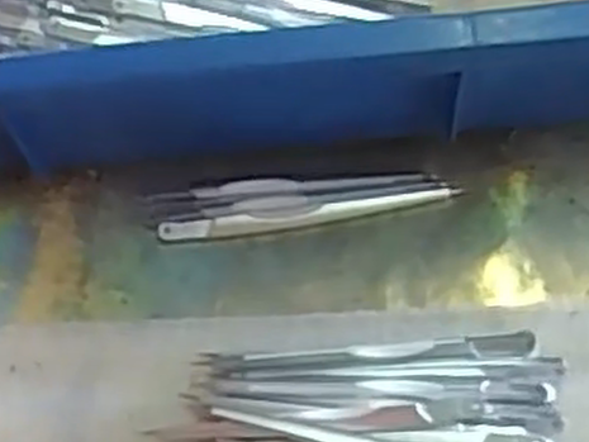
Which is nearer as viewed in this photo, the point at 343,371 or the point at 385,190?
the point at 343,371

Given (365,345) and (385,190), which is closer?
(365,345)

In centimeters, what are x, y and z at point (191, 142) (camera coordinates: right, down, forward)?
(-3.7, -2.8, 36.0)

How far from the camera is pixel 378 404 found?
315mm

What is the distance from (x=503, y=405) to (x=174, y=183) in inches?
5.61

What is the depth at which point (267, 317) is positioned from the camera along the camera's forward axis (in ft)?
1.140

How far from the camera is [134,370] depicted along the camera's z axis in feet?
1.105

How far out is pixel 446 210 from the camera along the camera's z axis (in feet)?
1.194

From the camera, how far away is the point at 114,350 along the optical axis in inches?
13.43

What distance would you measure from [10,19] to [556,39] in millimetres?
204

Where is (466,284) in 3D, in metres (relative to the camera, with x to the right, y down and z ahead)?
(0.059, 0.022, 0.348)

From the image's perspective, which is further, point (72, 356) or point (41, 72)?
point (72, 356)

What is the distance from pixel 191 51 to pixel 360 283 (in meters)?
0.100

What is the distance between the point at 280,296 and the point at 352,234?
36mm

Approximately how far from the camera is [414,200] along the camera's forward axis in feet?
1.197

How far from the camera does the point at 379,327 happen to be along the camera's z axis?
0.339m

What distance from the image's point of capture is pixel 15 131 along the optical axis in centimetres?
32.6

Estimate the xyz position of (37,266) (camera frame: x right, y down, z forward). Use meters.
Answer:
(-0.093, 0.017, 0.363)

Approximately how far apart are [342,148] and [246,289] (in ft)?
0.203

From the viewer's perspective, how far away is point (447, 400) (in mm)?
314

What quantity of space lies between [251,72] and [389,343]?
0.321 ft
